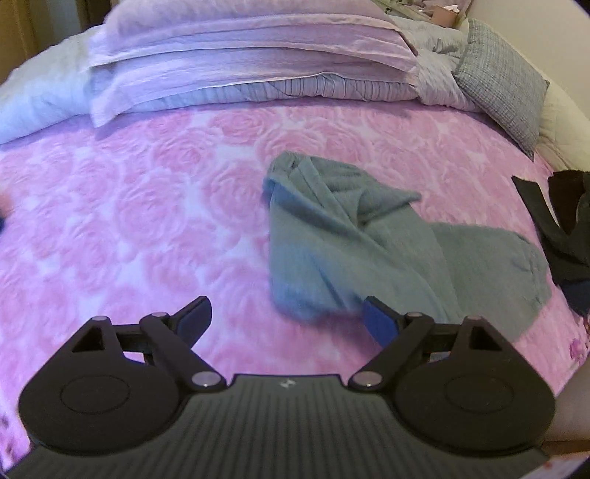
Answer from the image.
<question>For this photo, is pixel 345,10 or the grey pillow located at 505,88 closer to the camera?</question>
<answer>The nearer one is pixel 345,10.</answer>
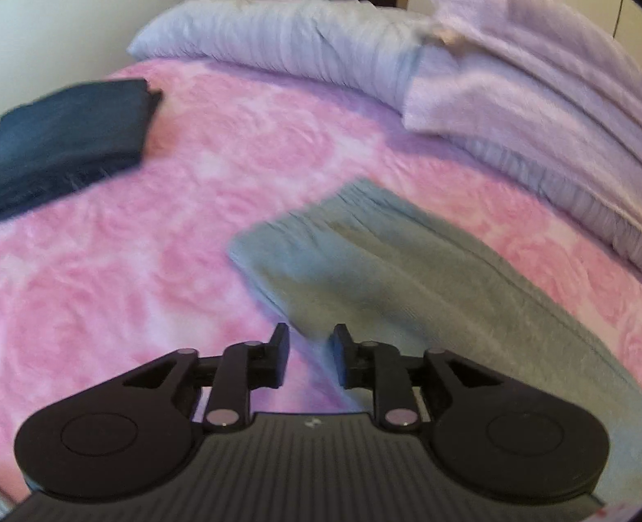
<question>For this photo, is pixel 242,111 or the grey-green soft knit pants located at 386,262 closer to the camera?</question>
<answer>The nearer one is the grey-green soft knit pants located at 386,262.</answer>
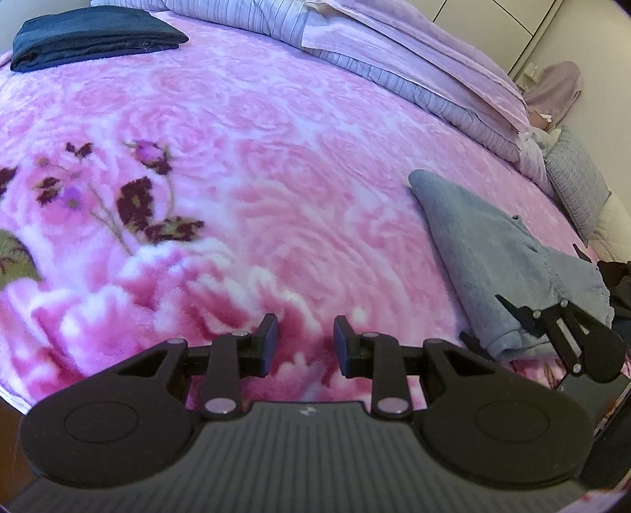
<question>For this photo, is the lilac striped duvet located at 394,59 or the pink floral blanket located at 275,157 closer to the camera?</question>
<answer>The nearer one is the pink floral blanket.</answer>
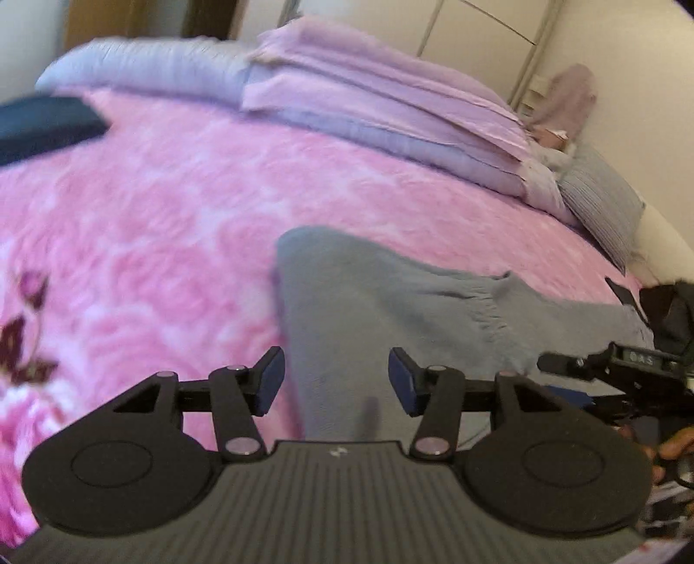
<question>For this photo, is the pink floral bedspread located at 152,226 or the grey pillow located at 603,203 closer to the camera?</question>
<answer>The nearer one is the pink floral bedspread.</answer>
